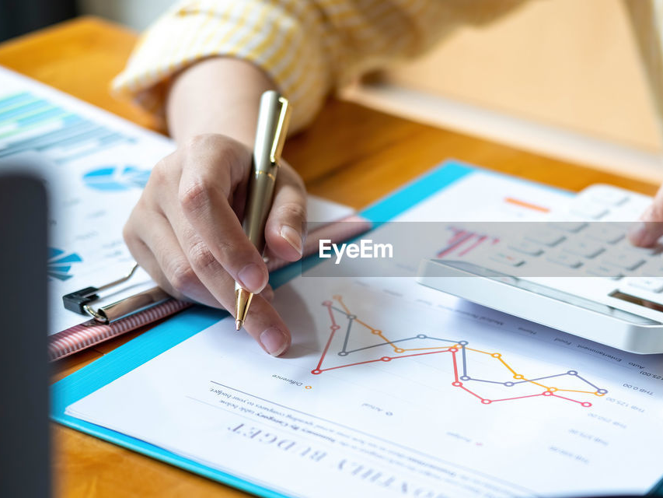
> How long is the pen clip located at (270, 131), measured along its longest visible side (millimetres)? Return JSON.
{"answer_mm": 41}
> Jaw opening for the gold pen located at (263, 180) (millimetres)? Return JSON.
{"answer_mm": 11}
